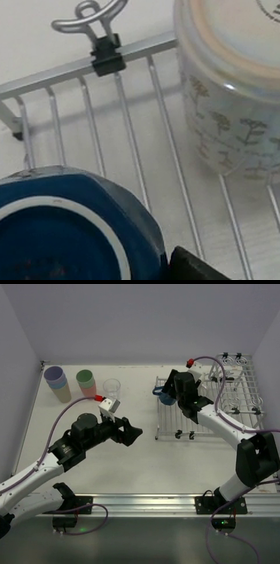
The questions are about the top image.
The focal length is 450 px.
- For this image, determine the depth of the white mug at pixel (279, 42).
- Roughly 175 mm from the viewpoint.
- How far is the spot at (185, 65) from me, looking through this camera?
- Close to 191 mm.
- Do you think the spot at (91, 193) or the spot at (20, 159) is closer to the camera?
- Looks like the spot at (91, 193).
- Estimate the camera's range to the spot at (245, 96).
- That's 174 mm.
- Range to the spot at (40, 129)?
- Depth: 361 mm.
